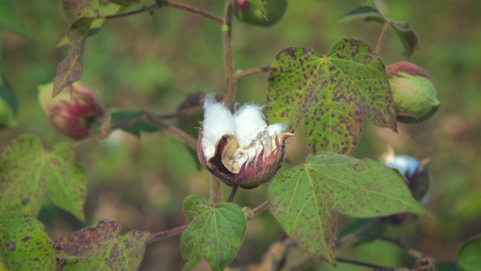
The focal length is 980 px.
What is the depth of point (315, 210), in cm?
43.8
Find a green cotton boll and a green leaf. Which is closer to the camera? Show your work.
Green cotton boll: at (412, 92), depth: about 51.7 cm
Green leaf: at (333, 194), depth: about 44.4 cm
Depths: 44.4 < 51.7
Closer: green leaf
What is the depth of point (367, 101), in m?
0.492
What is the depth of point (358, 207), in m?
0.434
